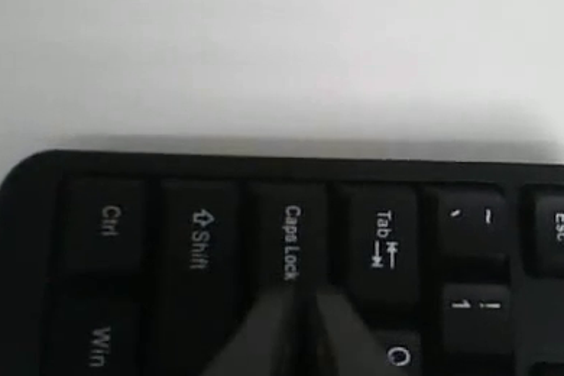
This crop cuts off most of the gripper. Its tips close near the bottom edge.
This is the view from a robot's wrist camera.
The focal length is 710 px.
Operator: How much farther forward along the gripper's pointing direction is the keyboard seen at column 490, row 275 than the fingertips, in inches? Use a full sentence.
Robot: Only counting the approach direction, the keyboard seen at column 490, row 275 is forward of the fingertip plane by 1.3 inches.
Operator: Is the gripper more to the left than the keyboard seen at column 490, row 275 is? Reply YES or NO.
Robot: YES.
